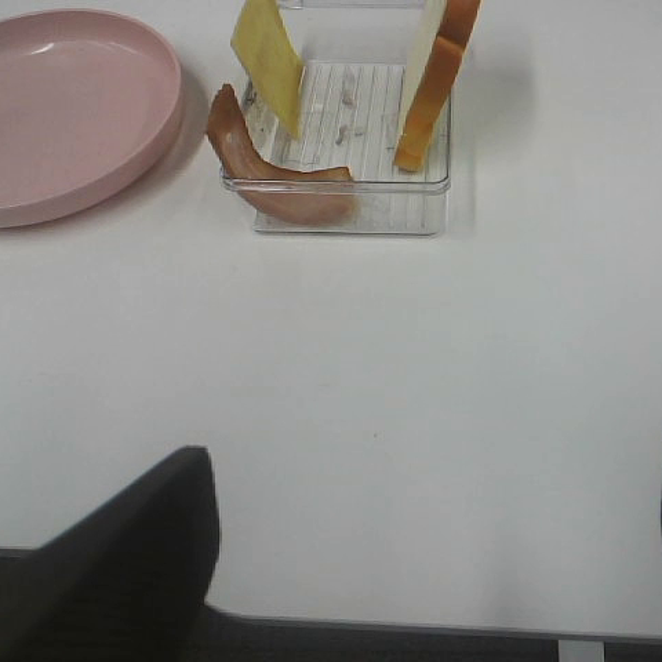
<question>After releasing the cheese located at (261, 44), which way in the camera image should the wrist move to get to the top bread slice located at (436, 86), right or left?</question>
<answer>right</answer>
<question>Suppose the image were accidentally flipped horizontally. Would the cheese located at (261, 44) then show up to the left or right of the top bread slice located at (436, 86)?</question>
<answer>right</answer>
